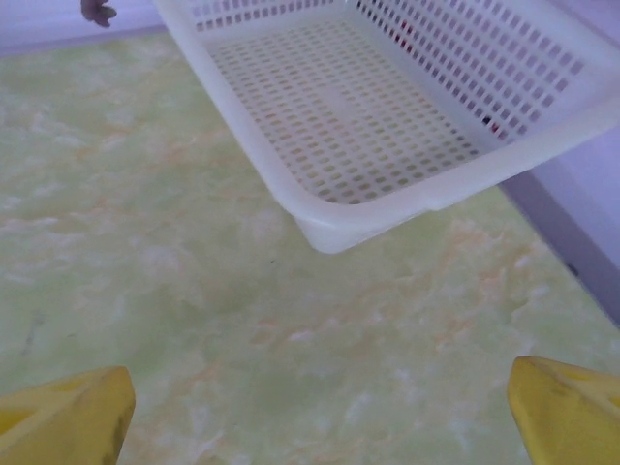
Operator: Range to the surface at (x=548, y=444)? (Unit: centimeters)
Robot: Maybe 7.9 centimeters.
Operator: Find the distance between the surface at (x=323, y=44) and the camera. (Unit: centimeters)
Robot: 40.4 centimeters.
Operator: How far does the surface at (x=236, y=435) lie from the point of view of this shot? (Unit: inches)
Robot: It's about 8.3 inches away.
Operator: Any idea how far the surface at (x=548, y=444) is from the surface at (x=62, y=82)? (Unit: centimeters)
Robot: It's about 43.6 centimeters.
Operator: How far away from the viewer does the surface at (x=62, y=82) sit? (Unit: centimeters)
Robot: I'd estimate 35.1 centimeters.
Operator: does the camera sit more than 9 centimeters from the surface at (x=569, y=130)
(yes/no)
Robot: yes
